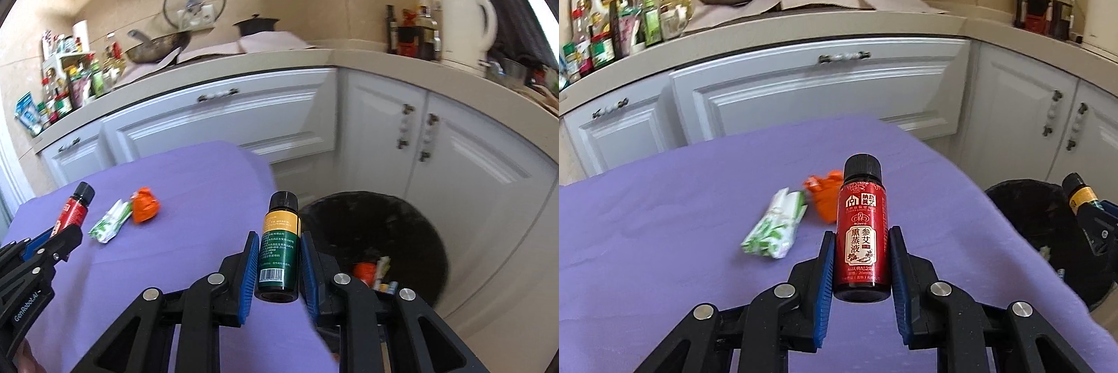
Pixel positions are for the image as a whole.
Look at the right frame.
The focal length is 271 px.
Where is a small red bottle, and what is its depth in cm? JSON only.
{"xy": [860, 232], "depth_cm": 10.8}
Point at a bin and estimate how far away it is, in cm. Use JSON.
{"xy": [1030, 210], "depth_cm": 43.7}
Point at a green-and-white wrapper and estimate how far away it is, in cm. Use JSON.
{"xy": [776, 224], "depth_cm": 22.4}
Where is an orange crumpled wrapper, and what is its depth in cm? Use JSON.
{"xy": [824, 196], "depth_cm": 24.9}
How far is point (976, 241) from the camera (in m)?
0.23
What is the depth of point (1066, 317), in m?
0.15
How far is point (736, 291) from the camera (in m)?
0.19
